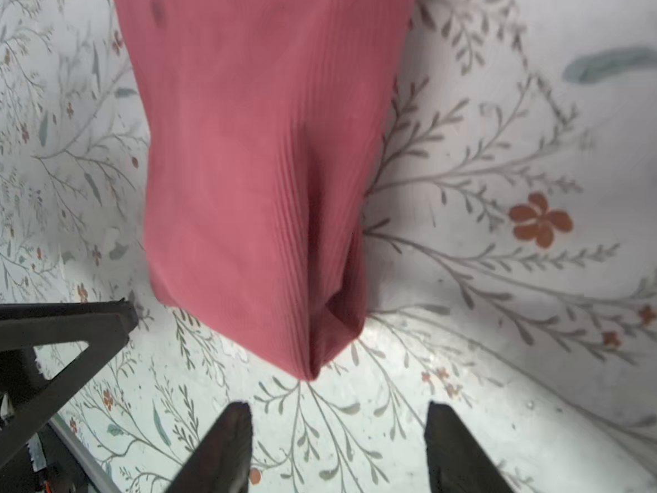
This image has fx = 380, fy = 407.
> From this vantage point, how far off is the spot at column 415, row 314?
~127 mm
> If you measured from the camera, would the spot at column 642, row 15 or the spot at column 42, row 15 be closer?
The spot at column 642, row 15
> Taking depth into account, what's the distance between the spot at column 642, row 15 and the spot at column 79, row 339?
~235 mm
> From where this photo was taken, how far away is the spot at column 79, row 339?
~185 mm
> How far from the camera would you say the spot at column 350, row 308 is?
~129 mm
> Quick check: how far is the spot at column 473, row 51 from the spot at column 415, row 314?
~79 mm
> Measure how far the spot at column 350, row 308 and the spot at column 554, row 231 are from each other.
~65 mm
